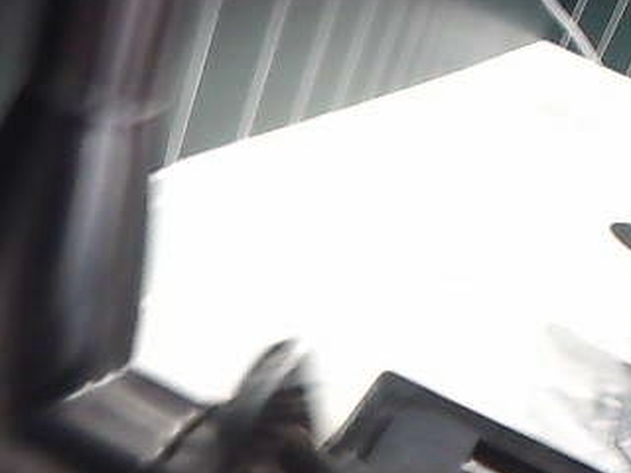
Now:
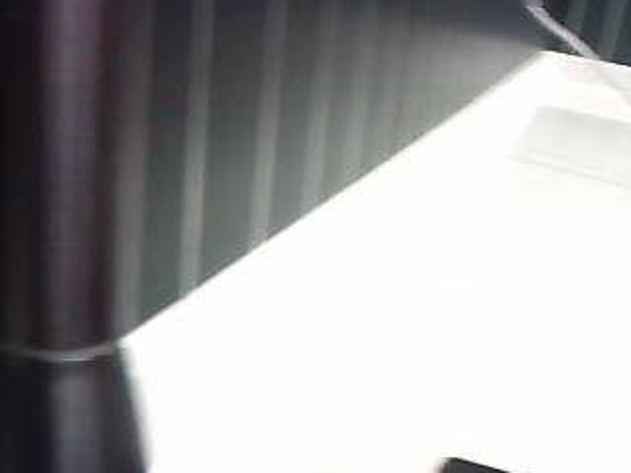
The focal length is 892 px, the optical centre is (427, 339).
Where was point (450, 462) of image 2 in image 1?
[387, 374]
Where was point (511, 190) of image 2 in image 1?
[486, 158]
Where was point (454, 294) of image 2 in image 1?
[416, 236]
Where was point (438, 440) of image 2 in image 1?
[379, 355]
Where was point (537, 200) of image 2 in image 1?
[509, 172]
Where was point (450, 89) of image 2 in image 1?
[447, 47]
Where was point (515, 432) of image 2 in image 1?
[451, 364]
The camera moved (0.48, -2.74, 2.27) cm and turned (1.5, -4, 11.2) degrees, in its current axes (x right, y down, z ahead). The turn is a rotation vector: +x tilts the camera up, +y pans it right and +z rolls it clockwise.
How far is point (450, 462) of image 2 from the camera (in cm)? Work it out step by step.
Match in image 1: (387, 374)
Lens distortion: small
With the camera's turn undone = (387, 374) rotated by (-1.5, 4, -11.2) degrees = (459, 398)
Parallax in y = 398 - 462 = -64 px
Pixels from centre = 398 - 339 = 59 px
Depth = (focal length · move down - pixels from centre · move ahead) / parallax = (892 · (-2.74) - 59 · 2.27) / (-64) = (-2444.08 - 133.93) / (-64) = -2578.01 / (-64) = 40.3 cm
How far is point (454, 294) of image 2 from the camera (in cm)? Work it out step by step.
Match in image 1: (416, 236)
Lens distortion: small
With the camera's turn undone = (416, 236) rotated by (-1.5, 4, -11.2) degrees = (460, 257)
Parallax in y = 257 - 294 = -37 px
Pixels from centre = 257 - 339 = -82 px
Depth = (focal length · move down - pixels from centre · move ahead) / parallax = (892 · (-2.74) - (-82) · 2.27) / (-37) = (-2444.08 - (-186.14)) / (-37) = -2257.94 / (-37) = 61.0 cm
